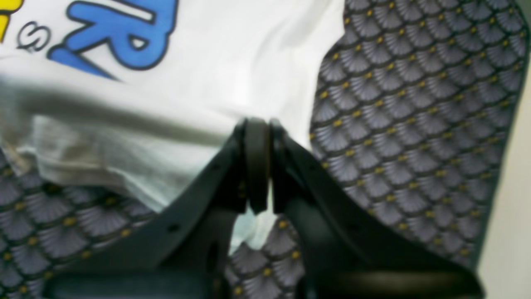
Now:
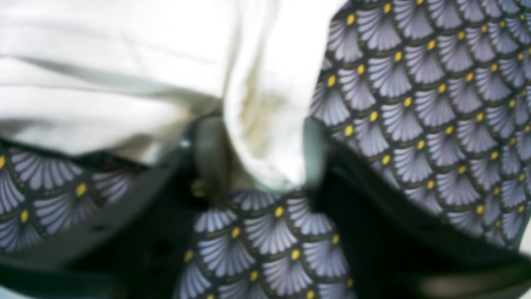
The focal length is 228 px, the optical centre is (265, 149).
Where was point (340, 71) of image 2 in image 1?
[330, 87]
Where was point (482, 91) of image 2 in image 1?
[432, 93]
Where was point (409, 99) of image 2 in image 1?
[379, 101]
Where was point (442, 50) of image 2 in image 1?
[397, 69]
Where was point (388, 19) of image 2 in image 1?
[357, 54]
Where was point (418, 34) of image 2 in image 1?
[378, 61]
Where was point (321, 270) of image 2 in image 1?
hidden
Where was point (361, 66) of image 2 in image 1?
[343, 83]
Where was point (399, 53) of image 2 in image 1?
[367, 74]
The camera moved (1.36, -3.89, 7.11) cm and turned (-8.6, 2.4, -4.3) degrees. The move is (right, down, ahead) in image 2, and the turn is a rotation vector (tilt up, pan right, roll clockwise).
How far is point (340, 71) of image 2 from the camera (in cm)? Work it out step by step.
Same point in image 1: (330, 87)
Lens distortion: small
Without the rotation = (330, 87) rotated by (8.6, -2.4, 4.3) degrees = (329, 54)
Shift in y = 54 − 71 = -17 px
Pixels from centre = 54 − 149 = -95 px
Depth = (focal length × move down − pixels from centre × move ahead) ÷ shift = (228 × (-3.89) − (-95) × 7.11) ÷ (-17) = (-886.92 − (-675.45)) ÷ (-17) = -211.47 ÷ (-17) = 12.4 cm
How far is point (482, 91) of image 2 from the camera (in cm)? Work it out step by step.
Same point in image 1: (432, 93)
Lens distortion: small
Without the rotation = (432, 93) rotated by (8.6, -2.4, 4.3) degrees = (430, 70)
Shift in x = 430 − 482 = -52 px
Pixels from centre = 430 − 265 = 165 px
Depth = (focal length × move right − pixels from centre × move ahead) ÷ shift = (228 × 1.36 − 165 × 7.11) ÷ (-52) = (310.08 − 1173.15) ÷ (-52) = -863.07 ÷ (-52) = 16.6 cm
